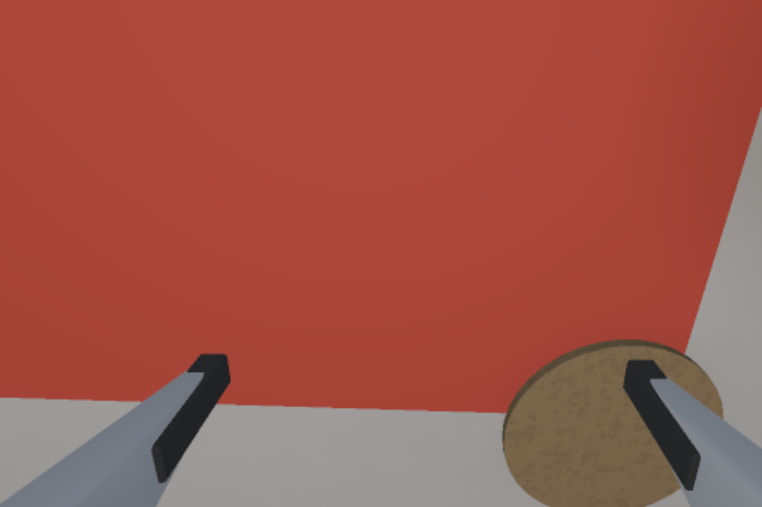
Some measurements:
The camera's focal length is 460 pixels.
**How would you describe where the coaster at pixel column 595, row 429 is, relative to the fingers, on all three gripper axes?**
Right 65 millimetres / down 63 millimetres / forward 50 millimetres

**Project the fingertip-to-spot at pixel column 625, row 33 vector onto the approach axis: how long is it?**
Around 48 millimetres

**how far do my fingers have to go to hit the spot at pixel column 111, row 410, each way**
Left 121 millimetres / down 53 millimetres / forward 49 millimetres

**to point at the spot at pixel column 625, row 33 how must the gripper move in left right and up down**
Right 57 millimetres / up 80 millimetres

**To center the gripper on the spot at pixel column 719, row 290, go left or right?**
Right

